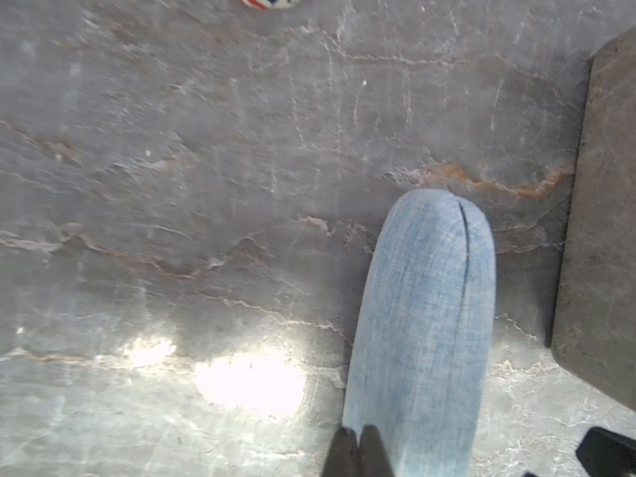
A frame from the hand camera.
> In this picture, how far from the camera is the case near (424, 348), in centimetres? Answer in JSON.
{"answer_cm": 9.2}
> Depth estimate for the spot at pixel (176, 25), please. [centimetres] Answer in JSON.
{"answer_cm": 12.3}
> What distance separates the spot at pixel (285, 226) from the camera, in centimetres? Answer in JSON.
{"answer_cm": 14.1}
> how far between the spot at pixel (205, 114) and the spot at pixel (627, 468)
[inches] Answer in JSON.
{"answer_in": 7.0}
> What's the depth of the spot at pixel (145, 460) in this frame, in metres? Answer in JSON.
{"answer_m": 0.139}
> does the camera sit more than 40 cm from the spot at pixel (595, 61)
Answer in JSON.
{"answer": false}
